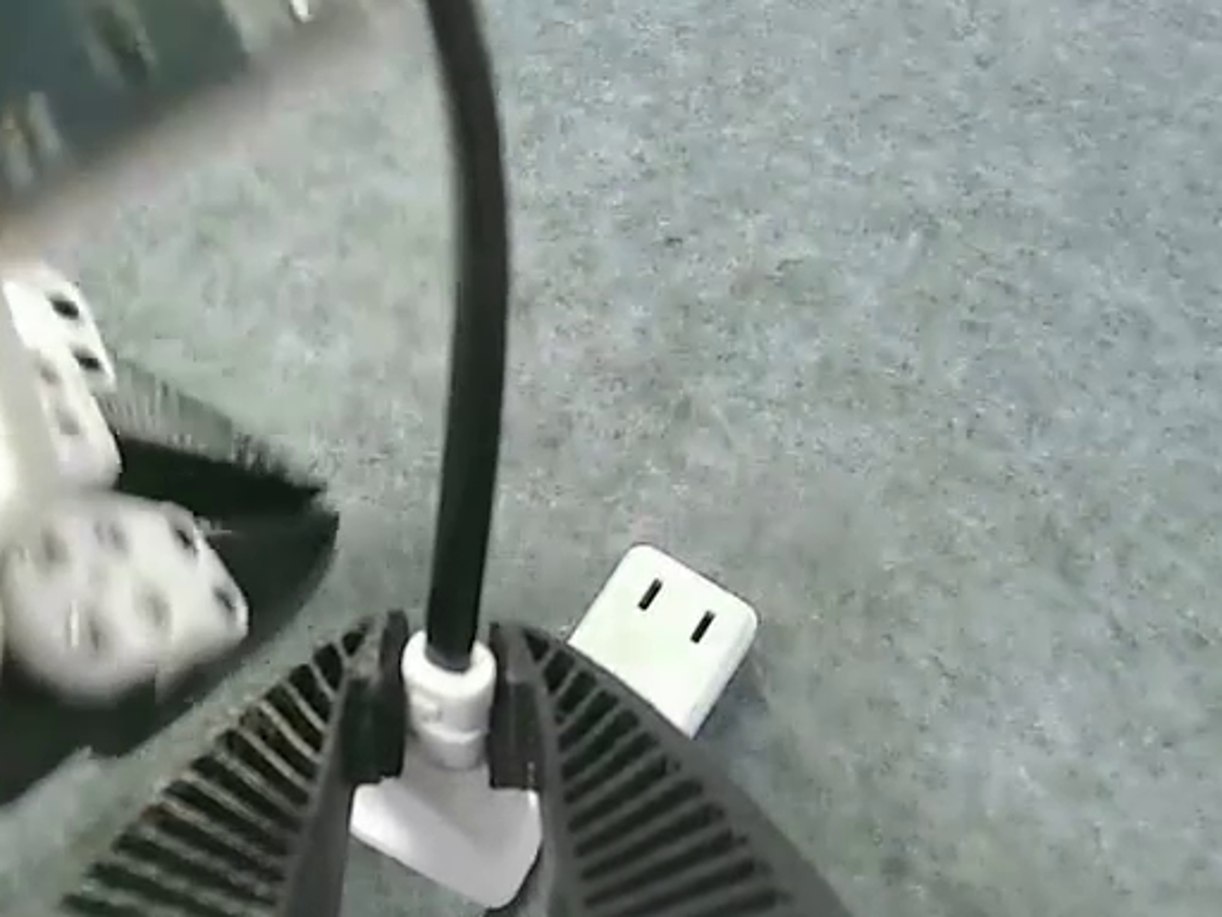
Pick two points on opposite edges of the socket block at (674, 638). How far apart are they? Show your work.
Real span ≈ 3.2 cm
Endpoints: (603, 590), (731, 677)
Span in the image = √((731 − 603)² + (677 − 590)²) = 155 px
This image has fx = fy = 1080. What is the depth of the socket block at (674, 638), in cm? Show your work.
Distance = focal length × real span / span in the image = 1080 × 3.2 / 155 = 22.3 cm
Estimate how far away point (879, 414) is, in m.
0.28
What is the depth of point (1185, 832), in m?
0.22
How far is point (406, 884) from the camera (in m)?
0.22
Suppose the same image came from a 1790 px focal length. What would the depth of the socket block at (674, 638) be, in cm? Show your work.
Distance = focal length × real span / span in the image = 1790 × 3.2 / 155 = 37.0 cm
